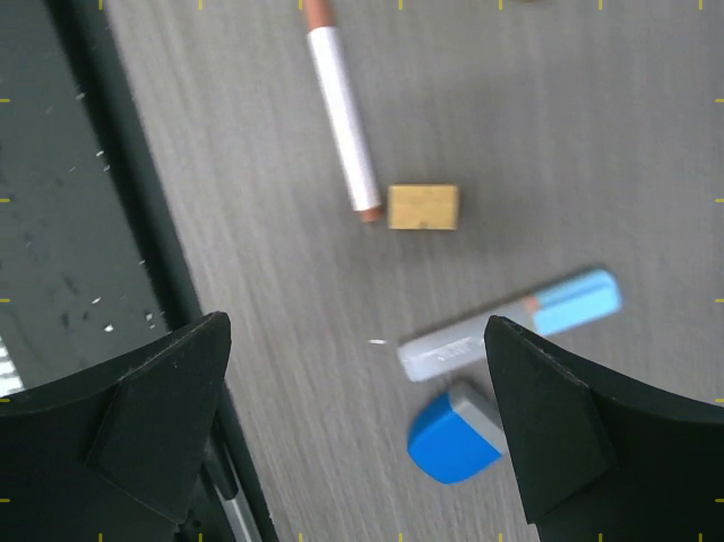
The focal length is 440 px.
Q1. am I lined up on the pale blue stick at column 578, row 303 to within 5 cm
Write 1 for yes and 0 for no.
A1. 0

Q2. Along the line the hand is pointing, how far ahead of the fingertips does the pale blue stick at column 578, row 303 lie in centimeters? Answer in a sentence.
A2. The pale blue stick at column 578, row 303 is 4.8 cm ahead.

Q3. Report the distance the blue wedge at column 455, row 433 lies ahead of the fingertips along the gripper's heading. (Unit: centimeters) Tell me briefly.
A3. 0.5 cm forward.

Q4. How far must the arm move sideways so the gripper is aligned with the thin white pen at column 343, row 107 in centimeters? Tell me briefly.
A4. 0.8 cm left or so.

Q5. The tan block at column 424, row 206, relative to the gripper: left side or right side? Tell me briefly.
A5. Going by the photo, right.

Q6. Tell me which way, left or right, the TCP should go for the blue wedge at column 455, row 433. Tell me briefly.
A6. Right, that's it.

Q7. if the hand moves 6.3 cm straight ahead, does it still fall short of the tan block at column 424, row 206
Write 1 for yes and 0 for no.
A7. 1

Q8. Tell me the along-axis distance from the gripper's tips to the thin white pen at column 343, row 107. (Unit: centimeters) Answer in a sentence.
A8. That'd be 11.6 cm.

